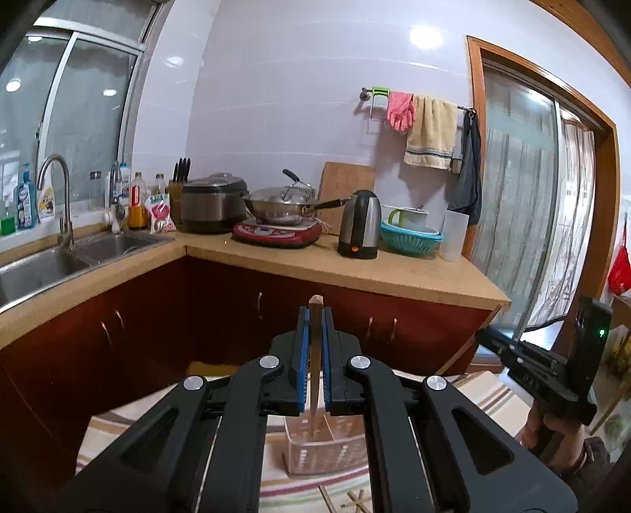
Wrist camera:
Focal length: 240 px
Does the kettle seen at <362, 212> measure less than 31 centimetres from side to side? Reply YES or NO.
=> YES
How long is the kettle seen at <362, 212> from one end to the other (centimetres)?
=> 22.9 centimetres
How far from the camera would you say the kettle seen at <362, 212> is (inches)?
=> 30.5 inches
